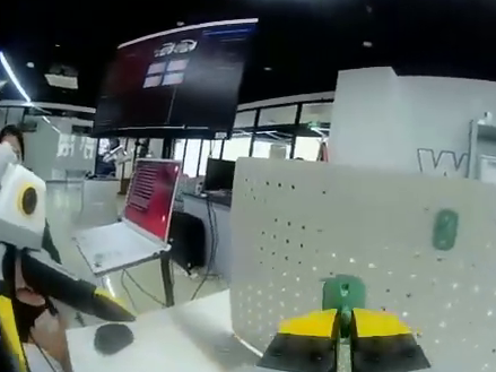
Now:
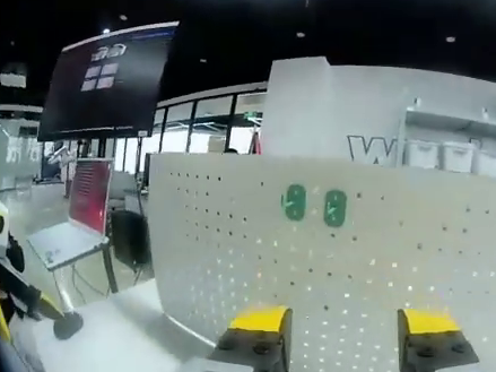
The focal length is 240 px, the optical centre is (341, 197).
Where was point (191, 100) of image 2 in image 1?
[254, 108]
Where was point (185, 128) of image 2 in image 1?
[247, 135]
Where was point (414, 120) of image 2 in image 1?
[483, 134]
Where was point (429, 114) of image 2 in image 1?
out of view
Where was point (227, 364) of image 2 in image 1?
on the gripper
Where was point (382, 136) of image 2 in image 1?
[451, 150]
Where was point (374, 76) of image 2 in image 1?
[442, 87]
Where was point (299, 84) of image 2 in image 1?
[367, 94]
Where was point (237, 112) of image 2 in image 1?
[302, 121]
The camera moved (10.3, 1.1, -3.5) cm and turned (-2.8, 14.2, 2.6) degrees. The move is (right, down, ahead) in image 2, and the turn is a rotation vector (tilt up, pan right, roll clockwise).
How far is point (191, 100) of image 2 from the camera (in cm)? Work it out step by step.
Same point in image 1: (254, 108)
Lens distortion: too large to triangulate
Estimated depth ≈ 396.6 cm
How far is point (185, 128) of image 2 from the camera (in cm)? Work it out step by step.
Same point in image 1: (247, 135)
Lens distortion: too large to triangulate
Estimated depth ≈ 404.8 cm
